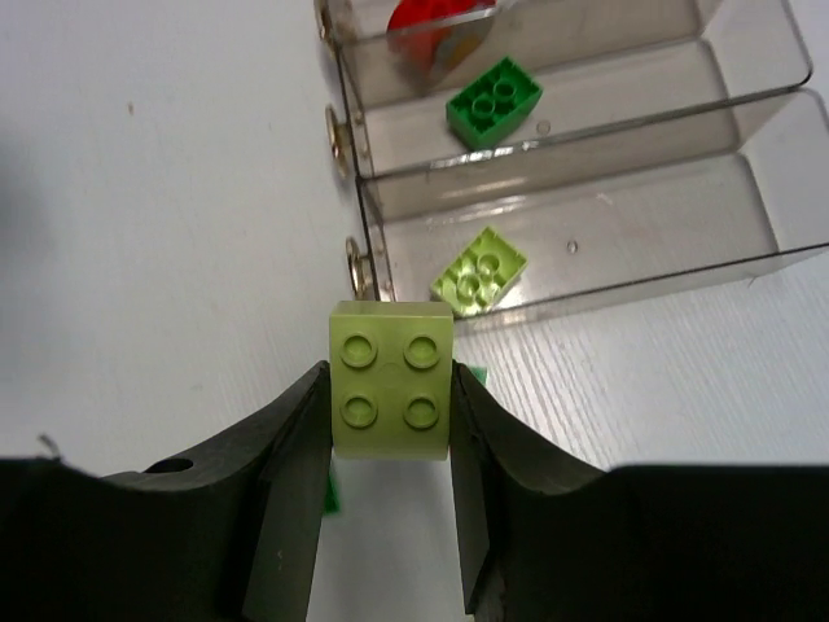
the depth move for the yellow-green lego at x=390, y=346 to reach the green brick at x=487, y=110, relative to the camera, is farther
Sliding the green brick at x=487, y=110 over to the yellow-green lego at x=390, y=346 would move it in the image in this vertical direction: down.
